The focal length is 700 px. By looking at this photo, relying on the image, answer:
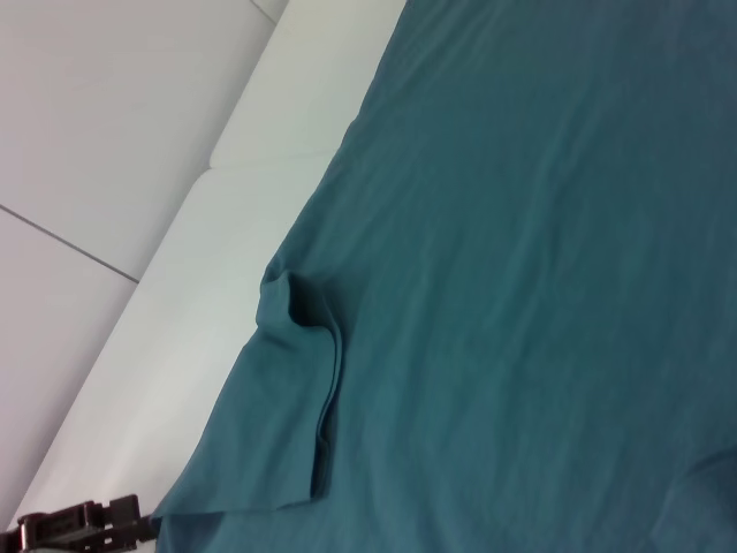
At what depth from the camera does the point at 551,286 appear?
0.397m

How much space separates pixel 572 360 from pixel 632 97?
0.172 metres

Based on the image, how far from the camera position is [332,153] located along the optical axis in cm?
65.2

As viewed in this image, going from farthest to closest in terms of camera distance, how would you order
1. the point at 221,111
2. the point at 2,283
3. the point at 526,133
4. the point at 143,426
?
the point at 221,111
the point at 2,283
the point at 143,426
the point at 526,133

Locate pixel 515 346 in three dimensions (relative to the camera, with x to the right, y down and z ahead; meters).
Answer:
(0.079, 0.038, 0.394)

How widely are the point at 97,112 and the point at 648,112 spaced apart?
62.1 cm

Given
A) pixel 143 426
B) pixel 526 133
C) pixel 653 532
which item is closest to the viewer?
pixel 653 532

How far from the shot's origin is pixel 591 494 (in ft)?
1.062

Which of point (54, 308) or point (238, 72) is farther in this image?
point (238, 72)

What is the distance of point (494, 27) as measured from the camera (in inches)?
22.24

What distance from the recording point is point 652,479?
30.8 cm

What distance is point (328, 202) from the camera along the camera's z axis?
0.603 metres

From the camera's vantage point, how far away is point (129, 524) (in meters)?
0.494

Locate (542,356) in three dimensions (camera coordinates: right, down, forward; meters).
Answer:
(0.090, 0.042, 0.378)

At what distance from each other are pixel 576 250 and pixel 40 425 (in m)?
0.640

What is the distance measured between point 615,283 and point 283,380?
0.248 m

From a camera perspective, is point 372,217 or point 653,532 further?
point 372,217

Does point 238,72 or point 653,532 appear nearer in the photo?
point 653,532

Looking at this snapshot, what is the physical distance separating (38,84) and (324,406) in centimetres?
52.8

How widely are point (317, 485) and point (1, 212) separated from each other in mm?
509

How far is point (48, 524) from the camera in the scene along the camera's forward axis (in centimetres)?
47.9

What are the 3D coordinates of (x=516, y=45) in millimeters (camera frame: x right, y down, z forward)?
(106, -177, 532)

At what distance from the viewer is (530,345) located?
1.270 ft
